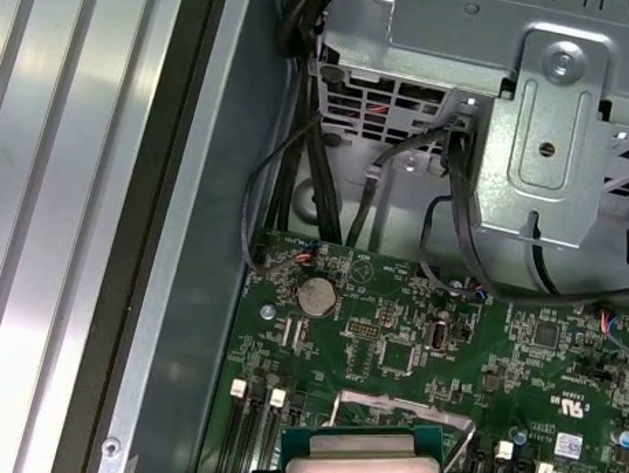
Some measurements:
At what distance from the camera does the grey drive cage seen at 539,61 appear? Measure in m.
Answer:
Approx. 0.218 m.
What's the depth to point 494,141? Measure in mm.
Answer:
Approx. 214 mm.
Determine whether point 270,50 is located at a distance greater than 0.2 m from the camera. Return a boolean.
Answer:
True
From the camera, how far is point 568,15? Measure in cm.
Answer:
Approx. 22.0 cm.
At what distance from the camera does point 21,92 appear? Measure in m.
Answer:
Approx. 0.337 m.
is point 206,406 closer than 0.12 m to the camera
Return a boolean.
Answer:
False
